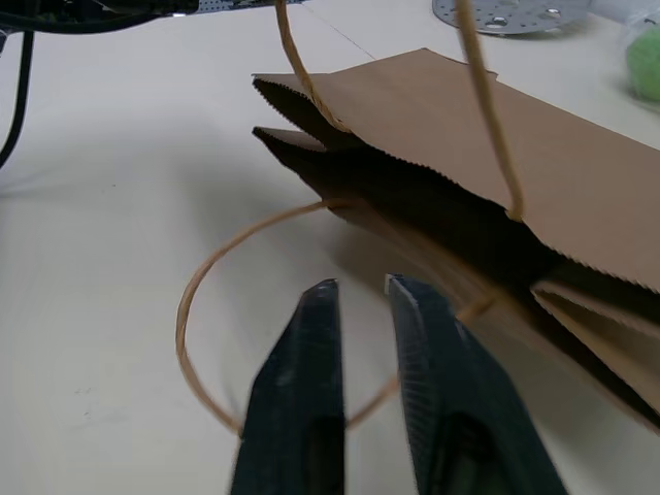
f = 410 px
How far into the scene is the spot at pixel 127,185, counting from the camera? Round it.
28 centimetres
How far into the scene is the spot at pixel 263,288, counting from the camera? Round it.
22 centimetres
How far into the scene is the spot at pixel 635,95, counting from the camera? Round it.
38 centimetres
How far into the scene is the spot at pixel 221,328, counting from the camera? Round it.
20 centimetres
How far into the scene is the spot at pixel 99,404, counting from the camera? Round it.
18 centimetres
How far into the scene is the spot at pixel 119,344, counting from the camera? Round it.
19 centimetres
